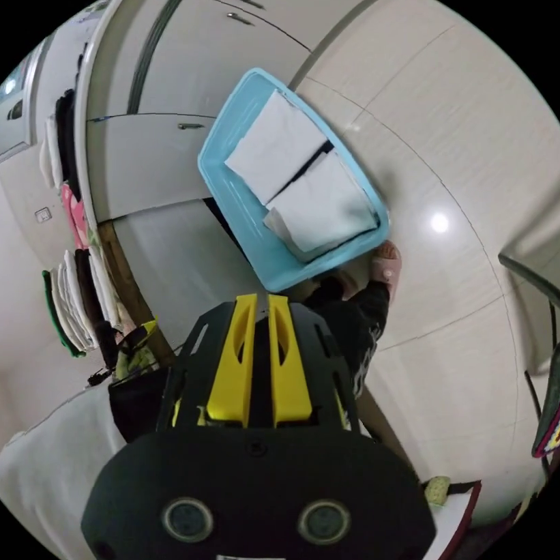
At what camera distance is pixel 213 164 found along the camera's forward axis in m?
0.56

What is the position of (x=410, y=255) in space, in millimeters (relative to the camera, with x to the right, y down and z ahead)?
(421, -86, 543)

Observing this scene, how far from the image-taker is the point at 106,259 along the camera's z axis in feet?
1.45

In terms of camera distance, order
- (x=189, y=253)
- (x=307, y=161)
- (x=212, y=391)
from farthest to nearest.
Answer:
(x=189, y=253) > (x=307, y=161) > (x=212, y=391)

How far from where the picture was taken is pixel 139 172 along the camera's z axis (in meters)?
0.45

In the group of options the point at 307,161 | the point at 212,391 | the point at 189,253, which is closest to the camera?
the point at 212,391

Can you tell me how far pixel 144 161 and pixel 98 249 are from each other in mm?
316

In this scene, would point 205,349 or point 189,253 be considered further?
point 189,253

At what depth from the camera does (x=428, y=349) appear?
1.961 feet

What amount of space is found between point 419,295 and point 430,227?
23.1 centimetres

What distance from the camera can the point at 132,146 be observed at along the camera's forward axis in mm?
362

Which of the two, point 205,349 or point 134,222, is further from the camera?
point 134,222

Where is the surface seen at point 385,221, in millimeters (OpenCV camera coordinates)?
(179, -101, 292)

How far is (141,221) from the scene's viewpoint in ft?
1.92

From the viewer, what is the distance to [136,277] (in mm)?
500

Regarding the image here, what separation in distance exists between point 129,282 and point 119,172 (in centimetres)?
33.9

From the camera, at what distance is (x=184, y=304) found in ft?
1.88

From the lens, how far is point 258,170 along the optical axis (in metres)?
0.54

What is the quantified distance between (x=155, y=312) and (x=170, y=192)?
45.4 cm

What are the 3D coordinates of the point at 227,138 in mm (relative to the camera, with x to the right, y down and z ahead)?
(-152, -440, 492)

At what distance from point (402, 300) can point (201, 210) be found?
0.88m

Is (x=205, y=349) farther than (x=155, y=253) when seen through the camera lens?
No

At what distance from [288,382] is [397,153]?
65.1 centimetres
